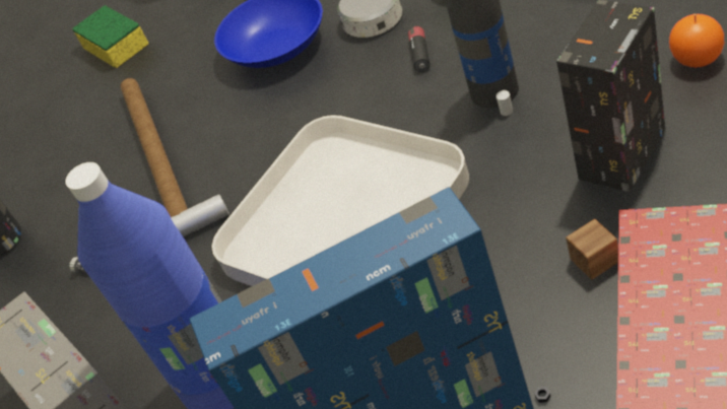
the can near (370, 10) camera range (meters): 1.42
distant one of the battery near (418, 49), the bottle near (147, 281): battery
pixel (594, 101) distance to camera (meters): 1.05
real distance the cube near (593, 249) to the battery near (418, 49) (meters): 0.43
camera range to the cube near (593, 249) (meters): 1.04
pixel (434, 202) camera depth (meters): 0.78
pixel (354, 44) rearward offset from pixel (112, 359) (meters): 0.27
depth reading for pixel (301, 203) (meters): 1.25
